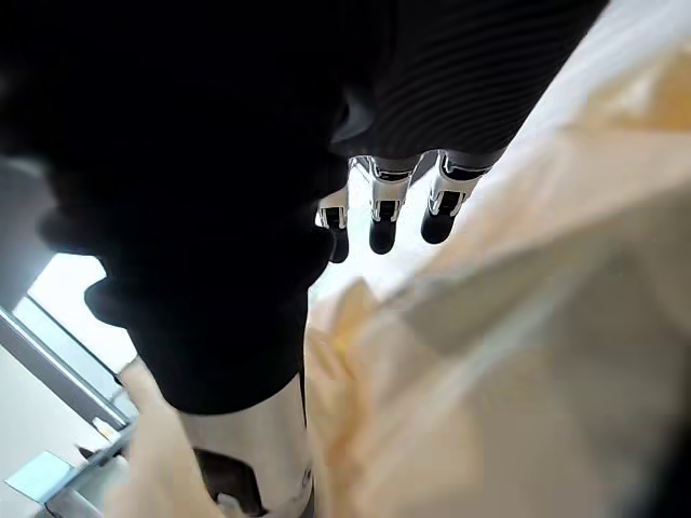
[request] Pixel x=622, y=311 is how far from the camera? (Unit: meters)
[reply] 0.099
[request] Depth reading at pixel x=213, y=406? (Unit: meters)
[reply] 0.070
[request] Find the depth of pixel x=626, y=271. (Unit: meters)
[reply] 0.104
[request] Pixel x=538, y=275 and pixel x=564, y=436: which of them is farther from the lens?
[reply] pixel x=538, y=275
